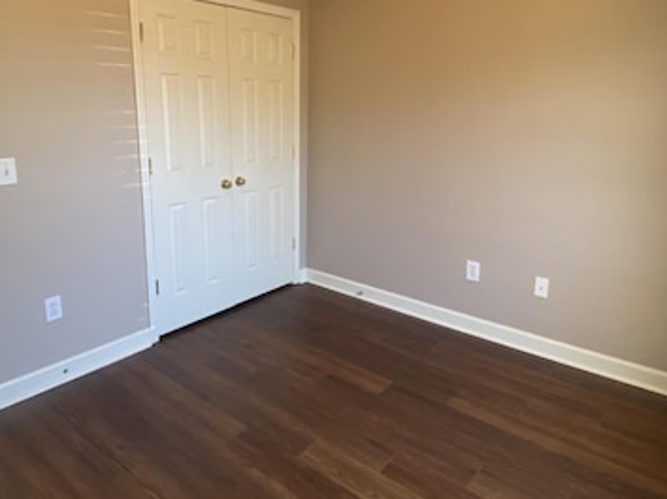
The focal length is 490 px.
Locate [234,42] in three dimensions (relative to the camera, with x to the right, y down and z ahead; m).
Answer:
(-0.64, -1.33, 2.96)

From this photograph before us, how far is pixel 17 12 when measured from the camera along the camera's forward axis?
2004 mm

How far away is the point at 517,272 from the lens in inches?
113

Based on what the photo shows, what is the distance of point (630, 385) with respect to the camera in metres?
2.64

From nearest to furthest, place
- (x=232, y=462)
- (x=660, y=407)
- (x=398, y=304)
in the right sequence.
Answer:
(x=232, y=462) < (x=660, y=407) < (x=398, y=304)

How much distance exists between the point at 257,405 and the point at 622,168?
6.96 feet

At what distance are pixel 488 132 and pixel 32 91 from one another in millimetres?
2356

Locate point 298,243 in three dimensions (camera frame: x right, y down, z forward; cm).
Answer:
(-28, -7, 384)

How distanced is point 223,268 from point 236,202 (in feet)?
1.49

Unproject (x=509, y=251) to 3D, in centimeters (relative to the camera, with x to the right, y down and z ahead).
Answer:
(101, -1, 287)

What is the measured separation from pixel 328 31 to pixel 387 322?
206 cm

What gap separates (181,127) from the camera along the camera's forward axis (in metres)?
2.79

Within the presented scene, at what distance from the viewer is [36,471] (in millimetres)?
1980

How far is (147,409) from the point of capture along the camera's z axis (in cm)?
237

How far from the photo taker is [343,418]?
234 cm

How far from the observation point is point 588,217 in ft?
8.41

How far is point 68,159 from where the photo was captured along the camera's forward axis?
91.4 inches

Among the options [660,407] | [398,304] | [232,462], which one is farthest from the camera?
[398,304]

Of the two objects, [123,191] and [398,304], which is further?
[398,304]

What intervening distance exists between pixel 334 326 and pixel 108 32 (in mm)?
2145

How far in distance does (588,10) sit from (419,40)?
0.93m

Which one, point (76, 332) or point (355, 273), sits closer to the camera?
point (76, 332)

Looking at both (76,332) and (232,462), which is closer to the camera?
(232,462)
